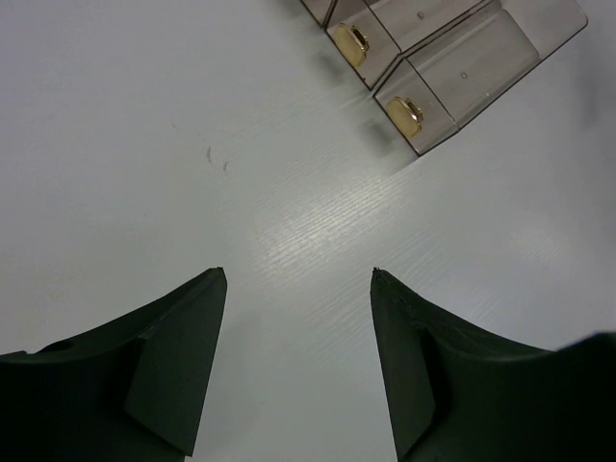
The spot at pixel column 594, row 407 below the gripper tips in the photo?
yes
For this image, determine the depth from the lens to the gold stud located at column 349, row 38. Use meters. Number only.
0.333
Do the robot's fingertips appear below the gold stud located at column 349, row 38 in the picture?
yes
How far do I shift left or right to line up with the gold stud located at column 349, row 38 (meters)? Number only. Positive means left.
-0.043
